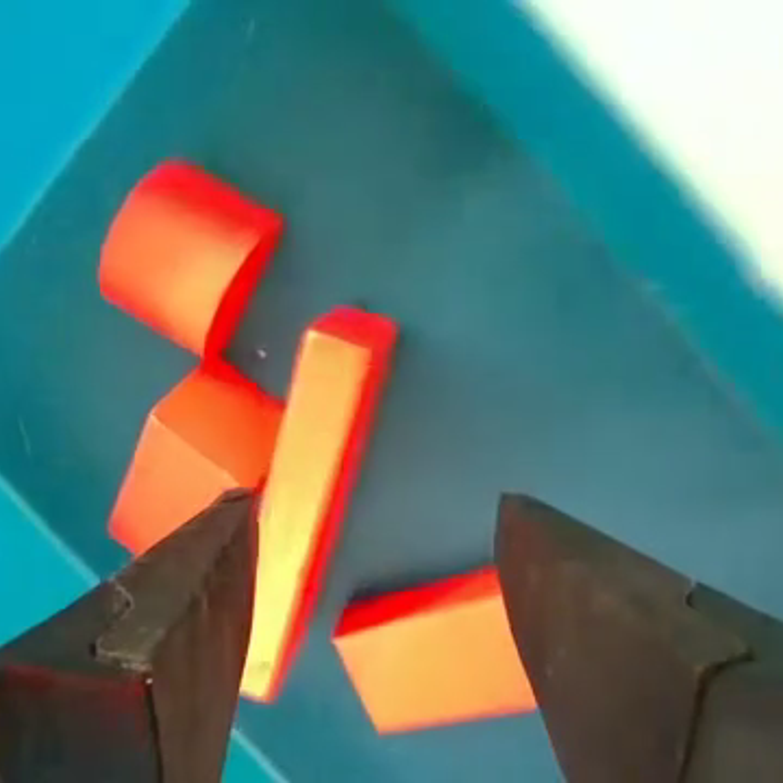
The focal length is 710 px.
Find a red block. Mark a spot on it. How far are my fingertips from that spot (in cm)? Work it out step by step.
Where the fingertips would meet: at (380, 521), depth ≈ 11.0 cm
Red block: at (194, 235), depth ≈ 15.2 cm
Ahead = object depth − fingertip depth = 15.2 − 11.0 = 4.2 cm
Right of the fingertips ≈ -3.6 cm
Down from the fingertips ≈ -5.4 cm
Total distance = √(ahead² + right² + down²) = √(4.2² + (-3.6)² + (-5.4)²) = 7.7 cm
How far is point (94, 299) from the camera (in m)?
0.19
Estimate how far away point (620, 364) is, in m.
0.15
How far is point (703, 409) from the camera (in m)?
0.15
